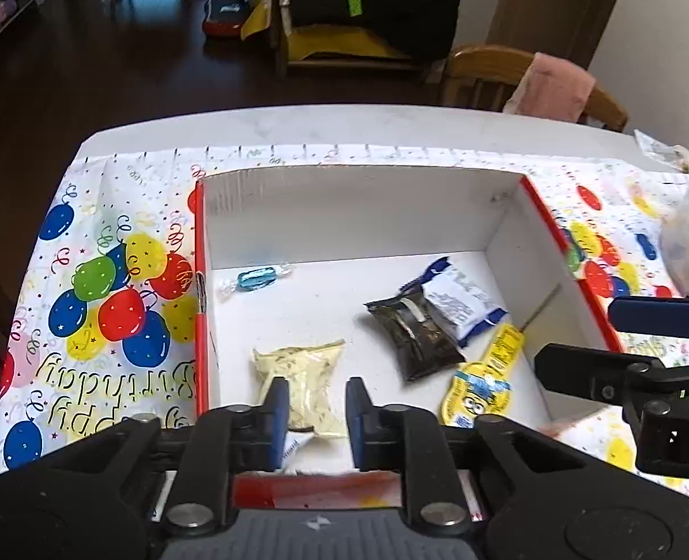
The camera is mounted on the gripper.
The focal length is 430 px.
**Question:** More than 2000 mm between the camera and the point at (37, 197)?
**Answer:** no

**Question:** Need to know the nearer one: the point at (167, 130) or the point at (76, 288).
**Answer:** the point at (76, 288)

**Question:** Could you check if the point at (637, 169) is closer to the camera than 400 mm?
**Answer:** no

**Question:** I want the one farther from the camera, the point at (596, 87) or the point at (121, 115).
**Answer:** the point at (121, 115)

**Question:** distance from the point at (76, 288) to the point at (167, 130)?
**Answer:** 247 mm

**Question:** Now find how far the point at (596, 87) is from the point at (637, 169).
**Answer:** 318 mm

**Question:** Work out how far the point at (78, 290) is from the camera's viewpoint.
**Answer:** 339 mm

